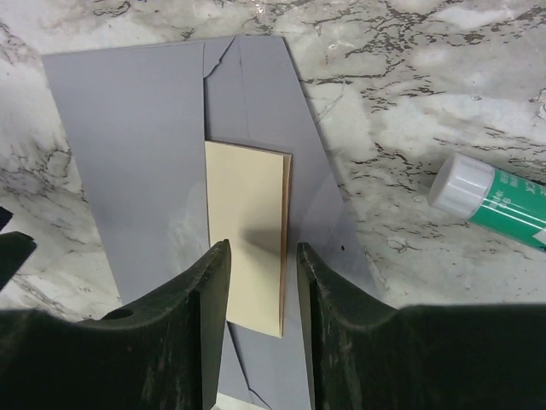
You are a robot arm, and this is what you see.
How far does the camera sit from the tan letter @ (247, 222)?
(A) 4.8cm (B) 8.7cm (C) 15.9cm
(C) 15.9cm
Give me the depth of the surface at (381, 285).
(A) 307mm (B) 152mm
(B) 152mm
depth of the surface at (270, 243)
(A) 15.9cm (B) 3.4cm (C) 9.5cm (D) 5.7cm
(A) 15.9cm
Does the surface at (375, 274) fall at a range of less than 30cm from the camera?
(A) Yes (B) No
(A) Yes
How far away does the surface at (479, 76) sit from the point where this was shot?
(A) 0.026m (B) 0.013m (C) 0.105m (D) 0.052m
(C) 0.105m
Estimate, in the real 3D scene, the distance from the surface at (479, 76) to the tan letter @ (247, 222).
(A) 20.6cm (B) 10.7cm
(B) 10.7cm
